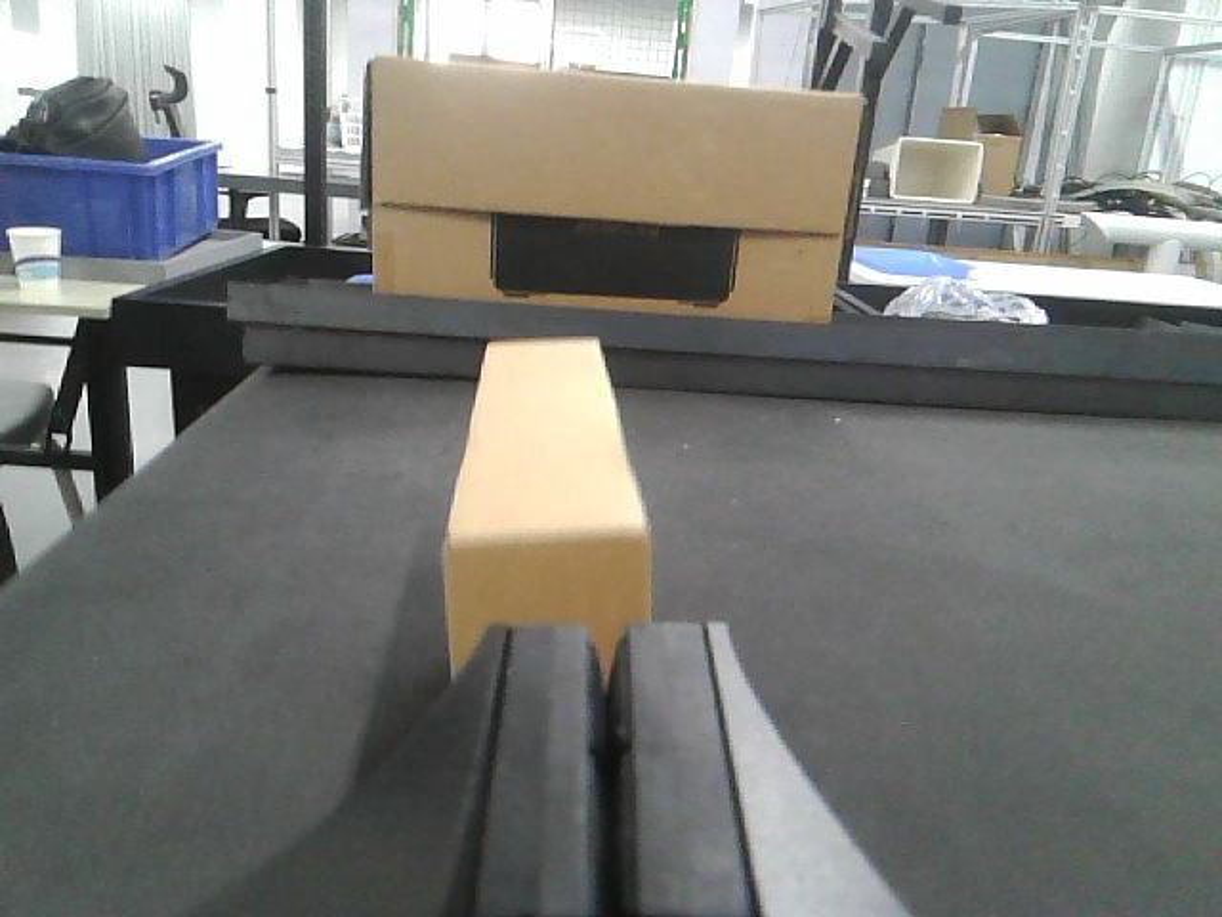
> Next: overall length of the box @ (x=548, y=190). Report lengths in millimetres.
That's around 465 millimetres.
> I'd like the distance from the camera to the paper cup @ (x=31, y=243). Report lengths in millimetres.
About 1432 millimetres from the camera.
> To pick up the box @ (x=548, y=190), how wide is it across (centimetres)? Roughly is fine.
22 centimetres, roughly.
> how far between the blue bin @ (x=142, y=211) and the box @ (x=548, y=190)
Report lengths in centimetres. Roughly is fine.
I'd say 94 centimetres.
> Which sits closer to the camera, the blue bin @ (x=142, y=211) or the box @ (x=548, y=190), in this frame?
Looks like the box.
